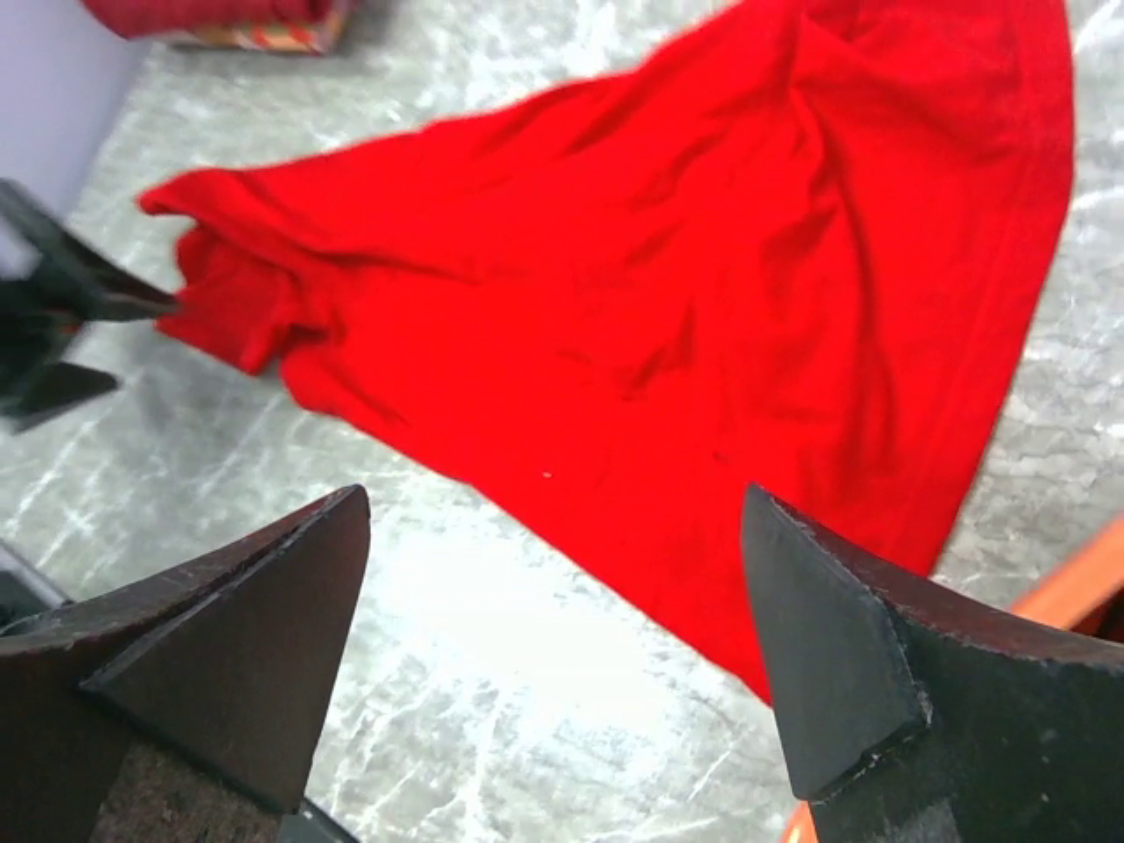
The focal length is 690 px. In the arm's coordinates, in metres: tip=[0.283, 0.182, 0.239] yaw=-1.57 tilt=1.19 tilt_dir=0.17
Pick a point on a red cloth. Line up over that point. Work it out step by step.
Red cloth: pixel (747, 259)
Spot straight below the gripper: (739, 569)
Offset right in the picture ≈ 0.019 m
Offset up in the picture ≈ 0.153 m
Picture right, in the arm's axes = (cos(yaw), sin(yaw)) = (cos(-1.57), sin(-1.57)) = (0.001, -1.000)
Picture up, in the arm's axes = (-sin(yaw), cos(yaw)) = (1.000, 0.001)
Move = offset right × picture right + offset up × picture up = 0.019 × (0.001, -1.000) + 0.153 × (1.000, 0.001) = (0.153, -0.019) m
Target = tip + move = (0.283, 0.182) + (0.153, -0.019) = (0.436, 0.163) m
Distance to move = √(0.153² + (-0.019)²) = 0.154 m
Lined up to begin with (within 0.02 m)? 0.154 ≥ 0.02, so no
